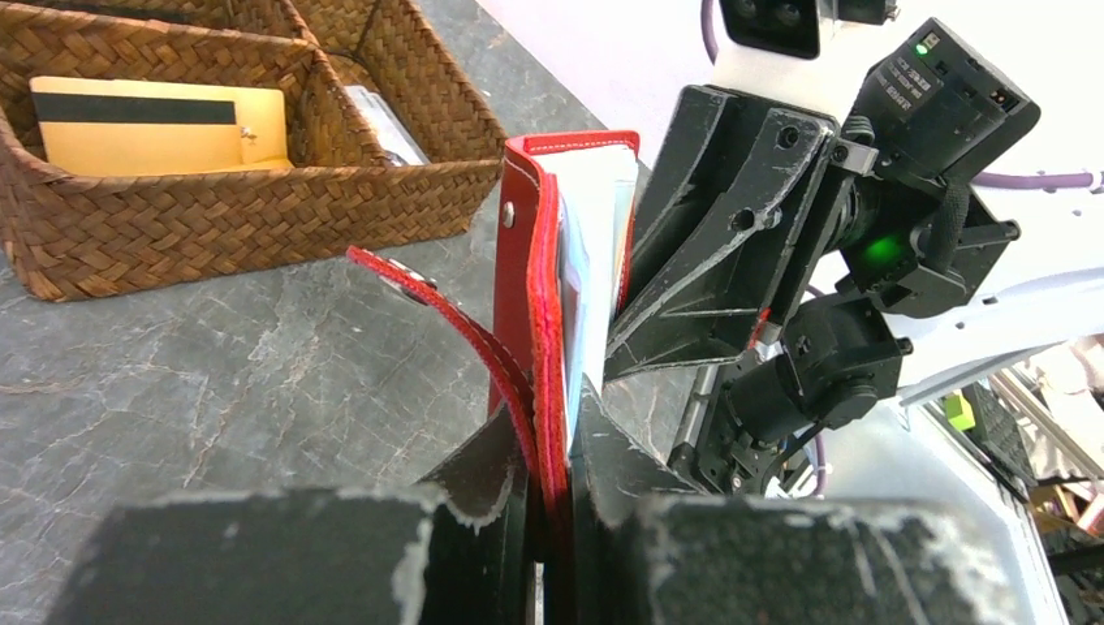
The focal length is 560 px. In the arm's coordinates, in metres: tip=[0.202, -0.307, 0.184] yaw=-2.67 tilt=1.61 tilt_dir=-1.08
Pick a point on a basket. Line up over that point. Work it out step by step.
Basket: pixel (104, 235)
Going straight down, the gripper lands at: (351, 568)
Gap right in the picture: about -0.141 m
Gap up in the picture: about 0.093 m
Picture right, in the arm's axes = (cos(yaw), sin(yaw)) = (cos(-2.67), sin(-2.67)) = (-0.891, -0.454)
Picture up, in the arm's axes = (-sin(yaw), cos(yaw)) = (0.454, -0.891)
Move = gap right * picture right + gap up * picture up = -0.141 * (-0.891, -0.454) + 0.093 * (0.454, -0.891) = (0.168, -0.019) m
New position = tip + move = (0.202, -0.307) + (0.168, -0.019) = (0.370, -0.326) m
Length of the move = sqrt(0.168^2 + (-0.019)^2) = 0.169 m
Lined up already (within 0.02 m)? 0.169 >= 0.02, so no
